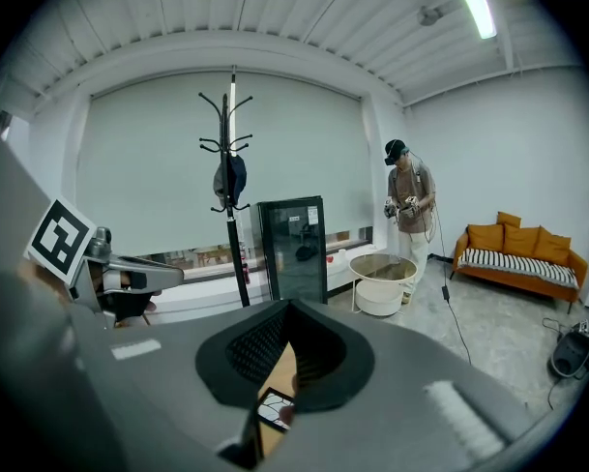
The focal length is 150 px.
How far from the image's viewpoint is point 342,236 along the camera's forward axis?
1818 millimetres

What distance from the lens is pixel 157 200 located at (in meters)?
0.888

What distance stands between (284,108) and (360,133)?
3.229 ft

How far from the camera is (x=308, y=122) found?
1229mm

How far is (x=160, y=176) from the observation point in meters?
0.862

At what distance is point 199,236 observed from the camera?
1.080 m

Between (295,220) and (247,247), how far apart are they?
0.673 meters

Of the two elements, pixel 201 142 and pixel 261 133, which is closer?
pixel 201 142

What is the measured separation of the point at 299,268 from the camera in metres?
0.829

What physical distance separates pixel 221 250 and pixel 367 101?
98.07 inches

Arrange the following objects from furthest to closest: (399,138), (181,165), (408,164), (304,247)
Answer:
(399,138) > (408,164) > (181,165) > (304,247)

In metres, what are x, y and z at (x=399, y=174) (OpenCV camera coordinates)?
(0.992, -0.563, 1.137)

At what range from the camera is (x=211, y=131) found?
95.3cm

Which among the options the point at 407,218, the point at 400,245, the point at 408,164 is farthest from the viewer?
the point at 400,245

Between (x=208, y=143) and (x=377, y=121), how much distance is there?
1.872 m

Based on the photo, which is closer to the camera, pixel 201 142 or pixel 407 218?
pixel 201 142

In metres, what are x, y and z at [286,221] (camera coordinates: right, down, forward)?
(-0.041, -0.079, 0.760)

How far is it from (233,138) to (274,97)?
603 millimetres

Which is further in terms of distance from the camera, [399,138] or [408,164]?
[399,138]

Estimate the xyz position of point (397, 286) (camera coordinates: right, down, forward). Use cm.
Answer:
(93.6, 47.3, 115.9)

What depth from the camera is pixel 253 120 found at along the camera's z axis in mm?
1047

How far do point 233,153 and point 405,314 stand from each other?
1.748m

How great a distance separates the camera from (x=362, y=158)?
1549mm
